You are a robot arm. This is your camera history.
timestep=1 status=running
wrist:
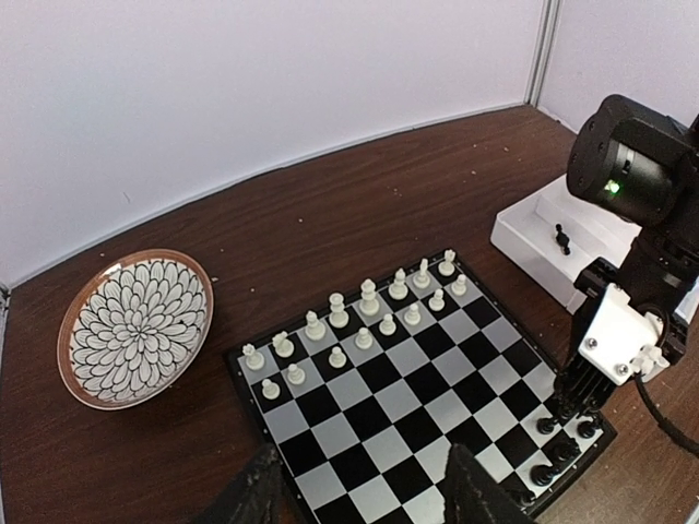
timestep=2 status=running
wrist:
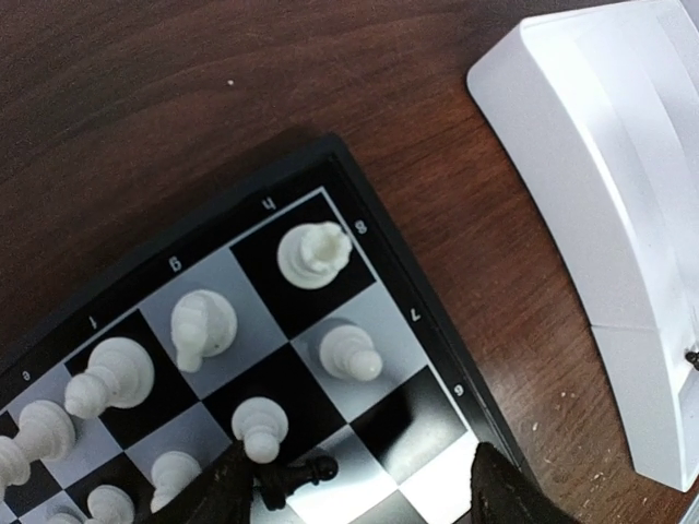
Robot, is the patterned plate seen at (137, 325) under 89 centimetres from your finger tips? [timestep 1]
Yes.
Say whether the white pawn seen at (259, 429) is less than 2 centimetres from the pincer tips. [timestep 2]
No.
